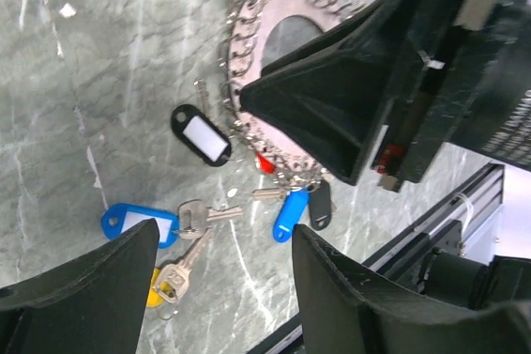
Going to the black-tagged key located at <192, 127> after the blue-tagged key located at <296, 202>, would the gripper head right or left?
left
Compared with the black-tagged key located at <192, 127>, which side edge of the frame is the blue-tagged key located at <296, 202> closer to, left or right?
right
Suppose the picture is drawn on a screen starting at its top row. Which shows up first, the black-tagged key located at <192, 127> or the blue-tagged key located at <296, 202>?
the black-tagged key
